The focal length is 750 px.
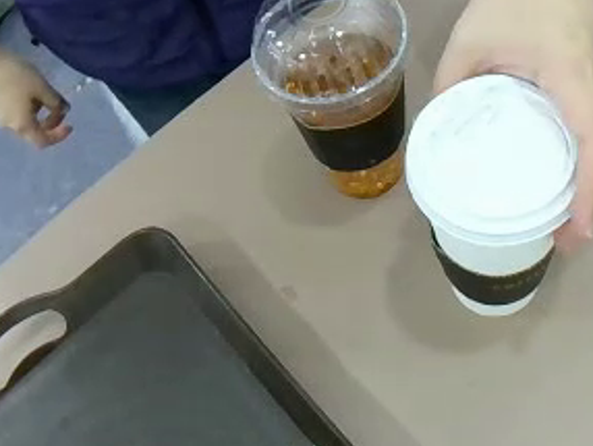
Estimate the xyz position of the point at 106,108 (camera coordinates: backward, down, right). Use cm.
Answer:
(-180.3, -27.9, -47.0)

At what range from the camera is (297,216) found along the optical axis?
0.546 metres

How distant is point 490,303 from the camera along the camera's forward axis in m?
0.459

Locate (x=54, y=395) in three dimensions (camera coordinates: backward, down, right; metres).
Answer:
(-0.525, 0.124, -0.179)

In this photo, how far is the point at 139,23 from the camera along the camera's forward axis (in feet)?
2.111

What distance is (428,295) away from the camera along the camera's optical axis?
497 mm

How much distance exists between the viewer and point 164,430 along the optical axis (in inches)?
19.50

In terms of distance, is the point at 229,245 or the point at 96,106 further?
the point at 96,106

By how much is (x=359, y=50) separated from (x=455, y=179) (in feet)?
0.373

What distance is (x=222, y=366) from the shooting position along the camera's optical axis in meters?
0.506

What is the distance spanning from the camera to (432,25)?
59.7 centimetres

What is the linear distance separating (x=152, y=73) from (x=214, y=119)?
5.59 inches

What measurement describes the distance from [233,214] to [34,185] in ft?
4.377

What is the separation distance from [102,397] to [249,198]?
0.597 ft

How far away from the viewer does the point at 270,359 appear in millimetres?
476

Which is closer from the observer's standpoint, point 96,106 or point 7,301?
point 7,301

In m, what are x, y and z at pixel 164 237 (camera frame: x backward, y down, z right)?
(-0.530, 0.010, -0.094)

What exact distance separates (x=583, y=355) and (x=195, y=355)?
261 mm

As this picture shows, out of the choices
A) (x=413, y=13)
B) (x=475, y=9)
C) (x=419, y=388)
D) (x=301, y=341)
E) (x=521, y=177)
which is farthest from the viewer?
(x=413, y=13)

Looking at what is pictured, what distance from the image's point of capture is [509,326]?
0.474m

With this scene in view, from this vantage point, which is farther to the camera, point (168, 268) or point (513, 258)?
point (168, 268)

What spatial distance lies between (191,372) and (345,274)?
12.6cm

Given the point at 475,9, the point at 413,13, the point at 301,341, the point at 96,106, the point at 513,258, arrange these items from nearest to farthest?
the point at 513,258 → the point at 475,9 → the point at 301,341 → the point at 413,13 → the point at 96,106
